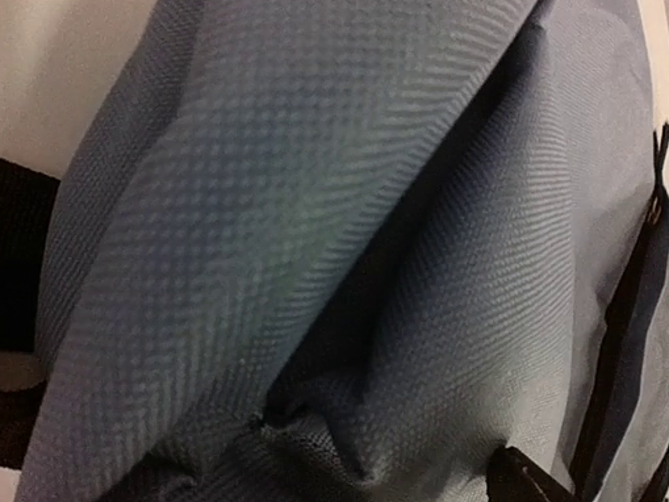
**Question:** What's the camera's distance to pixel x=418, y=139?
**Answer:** Pixel x=418, y=139 sits about 6.2cm away.

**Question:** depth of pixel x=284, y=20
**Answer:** The depth is 5.0cm.

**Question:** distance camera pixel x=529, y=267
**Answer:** Approximately 8.5cm.

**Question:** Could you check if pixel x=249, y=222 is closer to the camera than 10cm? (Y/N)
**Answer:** Y

